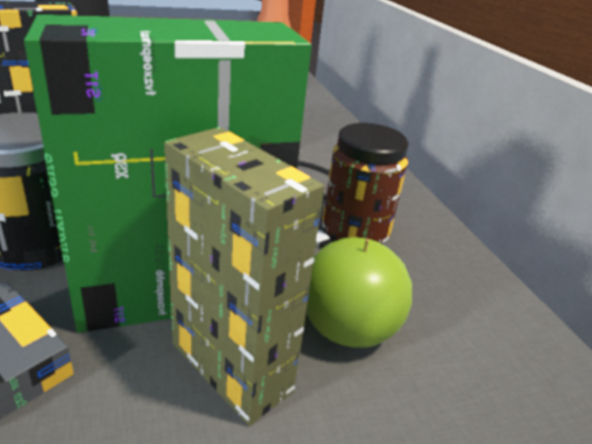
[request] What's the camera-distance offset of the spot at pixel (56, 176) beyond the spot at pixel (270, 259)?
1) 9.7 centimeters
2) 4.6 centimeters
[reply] 2
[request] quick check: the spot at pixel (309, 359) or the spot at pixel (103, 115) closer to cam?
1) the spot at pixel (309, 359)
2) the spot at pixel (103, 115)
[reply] 2
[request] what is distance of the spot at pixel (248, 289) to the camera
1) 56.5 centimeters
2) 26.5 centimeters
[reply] 2
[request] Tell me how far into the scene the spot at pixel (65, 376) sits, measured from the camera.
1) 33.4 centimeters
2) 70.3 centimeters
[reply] 1
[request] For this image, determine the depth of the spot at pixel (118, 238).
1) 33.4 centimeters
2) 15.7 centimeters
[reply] 1
